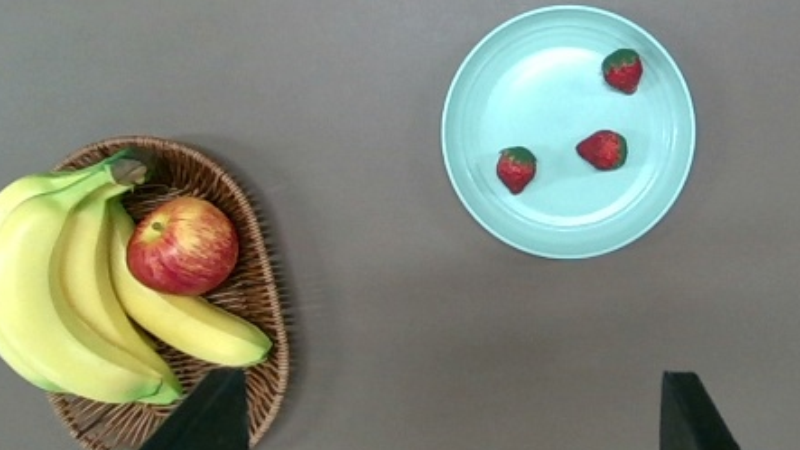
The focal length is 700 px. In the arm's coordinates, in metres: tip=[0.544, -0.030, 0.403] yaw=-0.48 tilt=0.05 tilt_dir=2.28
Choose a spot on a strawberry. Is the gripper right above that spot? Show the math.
Strawberry: pixel (605, 149)
Going straight down, the gripper lands at: (510, 167)
Offset right in the image ≈ 0.073 m
Offset up in the image ≈ 0.013 m
Image right, in the arm's axes = (cos(yaw), sin(yaw)) = (cos(-0.48), sin(-0.48)) = (0.887, -0.462)
Image up, in the arm's axes = (-sin(yaw), cos(yaw)) = (0.462, 0.887)
Move = offset right * image right + offset up * image up = 0.073 * (0.887, -0.462) + 0.013 * (0.462, 0.887) = (0.071, -0.022) m
New position = tip + move = (0.544, -0.030) + (0.071, -0.022) = (0.615, -0.052) m
Length of the move = sqrt(0.071^2 + (-0.022)^2) = 0.074 m
Lined up (within 0.02 m)? 0.074 >= 0.02, so no
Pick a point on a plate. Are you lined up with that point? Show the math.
Plate: pixel (528, 87)
Going straight down, the gripper lands at: (510, 167)
Offset right in the image ≈ 0.015 m
Offset up in the image ≈ 0.061 m
Image right, in the arm's axes = (cos(yaw), sin(yaw)) = (cos(-0.48), sin(-0.48)) = (0.887, -0.462)
Image up, in the arm's axes = (-sin(yaw), cos(yaw)) = (0.462, 0.887)
Move = offset right * image right + offset up * image up = 0.015 * (0.887, -0.462) + 0.061 * (0.462, 0.887) = (0.041, 0.047) m
New position = tip + move = (0.544, -0.030) + (0.041, 0.047) = (0.585, 0.017) m
Length of the move = sqrt(0.041^2 + 0.047^2) = 0.062 m
Lined up (within 0.02 m)? 0.062 >= 0.02, so no
